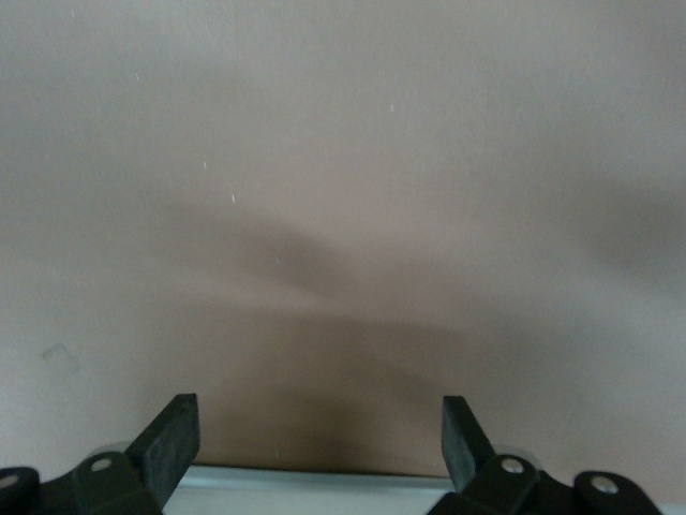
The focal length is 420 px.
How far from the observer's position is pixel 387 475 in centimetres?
33.3

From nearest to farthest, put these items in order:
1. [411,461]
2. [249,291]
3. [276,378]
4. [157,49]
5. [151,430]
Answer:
[151,430] → [157,49] → [249,291] → [276,378] → [411,461]

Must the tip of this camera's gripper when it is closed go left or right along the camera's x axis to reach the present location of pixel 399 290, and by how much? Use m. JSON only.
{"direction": "right", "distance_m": 0.046}

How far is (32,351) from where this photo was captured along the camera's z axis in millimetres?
290

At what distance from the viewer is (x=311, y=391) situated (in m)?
0.305

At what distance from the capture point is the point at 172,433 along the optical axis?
13.0 cm

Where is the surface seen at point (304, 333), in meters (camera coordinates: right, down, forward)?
(-0.029, 0.049, 0.288)

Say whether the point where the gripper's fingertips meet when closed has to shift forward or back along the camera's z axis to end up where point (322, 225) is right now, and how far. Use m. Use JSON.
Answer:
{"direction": "forward", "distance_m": 0.099}

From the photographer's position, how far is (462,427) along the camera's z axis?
0.413ft

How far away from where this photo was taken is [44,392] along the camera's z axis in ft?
0.988

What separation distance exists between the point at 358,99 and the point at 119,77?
0.136 metres

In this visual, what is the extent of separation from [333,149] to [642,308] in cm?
23.8

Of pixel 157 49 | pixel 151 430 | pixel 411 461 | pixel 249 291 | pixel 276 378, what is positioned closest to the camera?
pixel 151 430

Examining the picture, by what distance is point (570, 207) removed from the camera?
10.30 inches

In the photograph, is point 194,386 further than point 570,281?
Yes

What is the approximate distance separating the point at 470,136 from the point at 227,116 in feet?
0.469

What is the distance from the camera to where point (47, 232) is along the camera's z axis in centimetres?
26.1

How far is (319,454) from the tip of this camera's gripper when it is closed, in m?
0.184

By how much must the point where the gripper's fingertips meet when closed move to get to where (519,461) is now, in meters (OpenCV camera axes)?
(0.055, -0.011, -0.058)

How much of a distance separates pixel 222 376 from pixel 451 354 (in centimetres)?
16.6

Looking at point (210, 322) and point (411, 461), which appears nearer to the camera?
point (210, 322)

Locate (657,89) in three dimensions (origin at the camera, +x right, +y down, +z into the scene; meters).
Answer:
(0.180, -0.100, 0.239)

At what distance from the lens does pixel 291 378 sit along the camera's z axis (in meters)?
0.301

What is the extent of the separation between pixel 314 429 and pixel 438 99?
0.248m

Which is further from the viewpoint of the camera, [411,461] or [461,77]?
[411,461]

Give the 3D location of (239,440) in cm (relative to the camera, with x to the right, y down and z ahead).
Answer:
(-8.2, 13.7, 31.9)

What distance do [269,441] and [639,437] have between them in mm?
290
